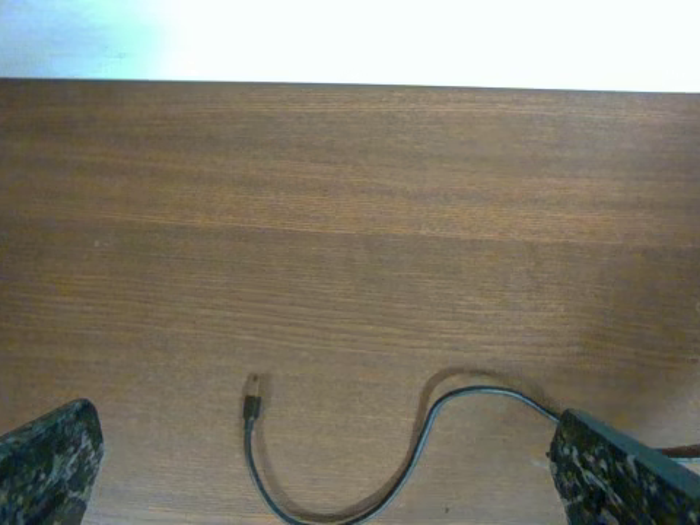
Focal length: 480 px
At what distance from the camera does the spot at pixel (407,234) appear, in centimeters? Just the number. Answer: 42.9
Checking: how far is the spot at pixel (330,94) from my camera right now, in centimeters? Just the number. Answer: 46.0
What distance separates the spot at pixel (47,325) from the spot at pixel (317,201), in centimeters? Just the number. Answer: 27.4
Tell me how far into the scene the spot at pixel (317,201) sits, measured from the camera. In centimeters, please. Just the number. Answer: 43.9
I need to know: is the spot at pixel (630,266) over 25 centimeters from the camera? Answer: yes
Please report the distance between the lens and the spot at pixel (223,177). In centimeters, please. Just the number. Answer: 44.8
